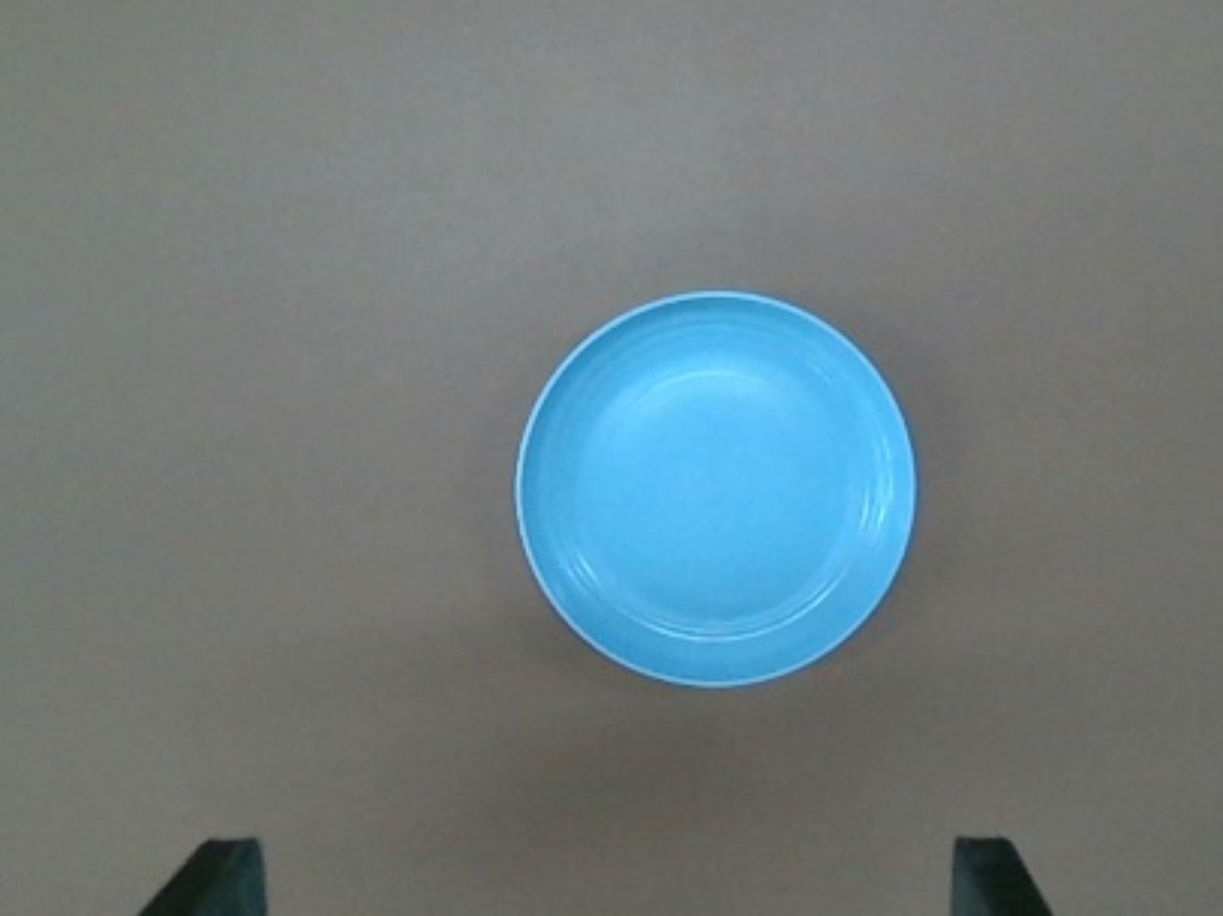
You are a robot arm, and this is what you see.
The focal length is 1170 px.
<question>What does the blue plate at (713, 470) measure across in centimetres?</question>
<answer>19.6 centimetres</answer>
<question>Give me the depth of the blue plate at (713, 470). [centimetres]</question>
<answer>59.2 centimetres</answer>
